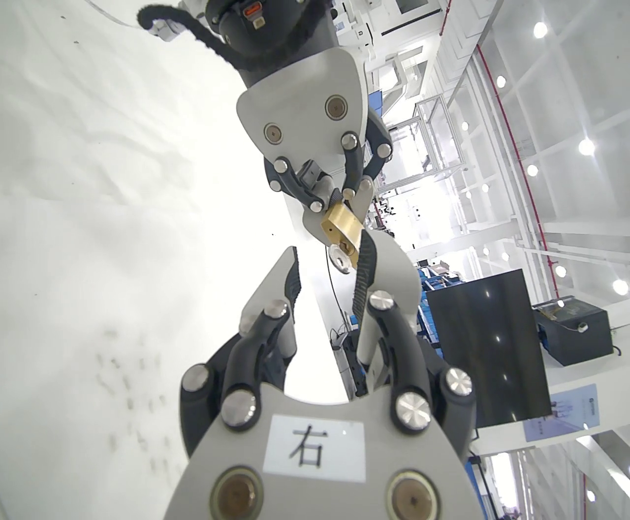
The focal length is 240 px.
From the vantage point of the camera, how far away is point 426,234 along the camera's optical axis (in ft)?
22.168

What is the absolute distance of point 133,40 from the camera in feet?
0.754

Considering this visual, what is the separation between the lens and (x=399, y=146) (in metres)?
3.294

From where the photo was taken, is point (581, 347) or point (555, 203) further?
point (555, 203)

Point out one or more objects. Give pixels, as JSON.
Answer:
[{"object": "silver key", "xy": [338, 257]}]

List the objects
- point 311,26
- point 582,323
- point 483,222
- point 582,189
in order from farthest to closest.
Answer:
point 483,222 > point 582,189 > point 582,323 > point 311,26

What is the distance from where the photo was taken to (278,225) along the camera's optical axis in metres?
0.446

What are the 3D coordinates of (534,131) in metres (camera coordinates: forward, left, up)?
(4.511, -4.163, 2.334)

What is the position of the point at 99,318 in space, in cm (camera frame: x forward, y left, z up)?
(15.0, 15.6, -4.8)

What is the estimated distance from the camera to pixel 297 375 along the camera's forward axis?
361mm

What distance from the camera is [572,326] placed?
2.963m

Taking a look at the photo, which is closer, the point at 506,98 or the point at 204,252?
the point at 204,252

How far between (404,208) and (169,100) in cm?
702.5

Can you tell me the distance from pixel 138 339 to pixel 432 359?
20.3cm

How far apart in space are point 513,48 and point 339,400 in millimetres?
6554

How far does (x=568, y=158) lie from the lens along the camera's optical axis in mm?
3960

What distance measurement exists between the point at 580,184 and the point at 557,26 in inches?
100.73

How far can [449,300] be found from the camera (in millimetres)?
2020
